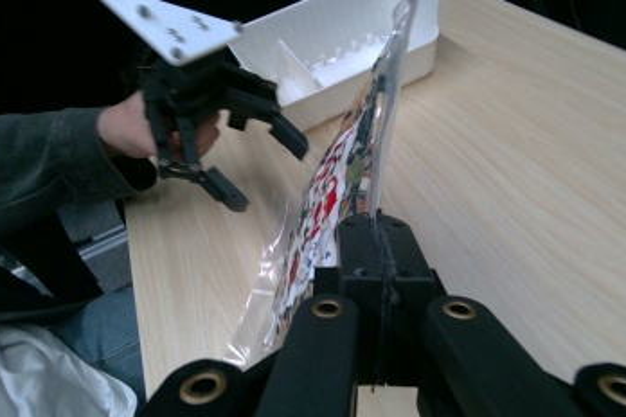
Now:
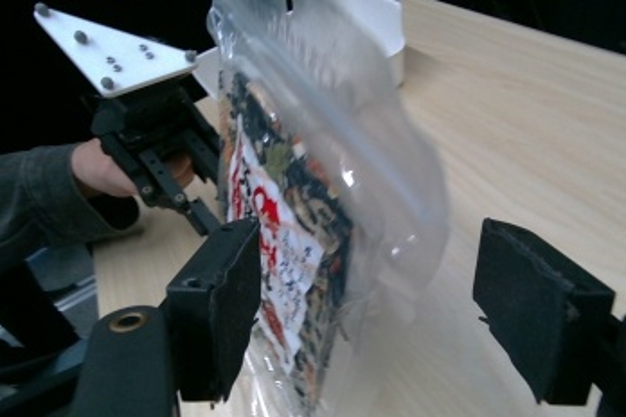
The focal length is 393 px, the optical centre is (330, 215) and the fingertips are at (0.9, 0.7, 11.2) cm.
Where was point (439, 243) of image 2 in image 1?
[458, 234]
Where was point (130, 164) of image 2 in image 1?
[159, 129]
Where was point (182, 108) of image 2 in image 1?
[220, 78]
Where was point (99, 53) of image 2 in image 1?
[160, 25]
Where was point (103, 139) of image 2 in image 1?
[148, 104]
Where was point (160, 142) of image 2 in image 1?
[198, 110]
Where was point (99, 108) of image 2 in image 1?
[145, 79]
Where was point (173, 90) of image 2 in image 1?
[218, 60]
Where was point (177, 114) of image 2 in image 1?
[213, 84]
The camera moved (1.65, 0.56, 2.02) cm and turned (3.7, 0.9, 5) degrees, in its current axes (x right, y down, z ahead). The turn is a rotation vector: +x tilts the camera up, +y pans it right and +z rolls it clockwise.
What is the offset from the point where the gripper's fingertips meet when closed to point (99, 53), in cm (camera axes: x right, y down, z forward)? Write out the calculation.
In image 1: (160, 25)
Lens distortion: small
With the camera's turn undone = (160, 25) rotated by (-3.7, -0.9, -5) degrees = (143, 69)
Shift in x = 143 - 99 = 44 px
Pixels from centre = 143 - 330 = -187 px
Depth = (focal length * move right - pixels from centre * move ahead) / shift = (393 * 1.65 - (-187) * 2.02) / 44 = (648.45 - (-377.74)) / 44 = 1026.19 / 44 = 23.3 cm
Right of the camera ~ -13.8 cm
Down from the camera ~ -9.8 cm
From the fingertips = (right, down, depth) - fingertips = (-13.8, -9.8, 23.3) - (0.9, 0.7, 11.2) = (-14.7, -10.5, 12.1) cm
Between the fingers? no
